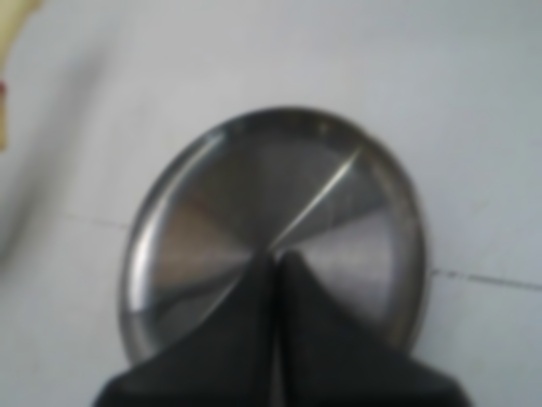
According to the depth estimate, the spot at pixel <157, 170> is 41.9 cm from the camera.
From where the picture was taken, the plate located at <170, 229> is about 37.9 cm away.
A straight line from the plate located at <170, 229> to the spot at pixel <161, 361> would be 32.4 cm long.
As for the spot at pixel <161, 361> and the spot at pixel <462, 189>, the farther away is the spot at pixel <462, 189>.
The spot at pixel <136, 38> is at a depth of 51.2 cm.
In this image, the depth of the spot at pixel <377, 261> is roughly 30.1 cm.
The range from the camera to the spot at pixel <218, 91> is 42.7 cm.
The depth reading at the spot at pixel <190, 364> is 6.2 cm.
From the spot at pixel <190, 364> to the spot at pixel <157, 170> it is 37.4 cm.
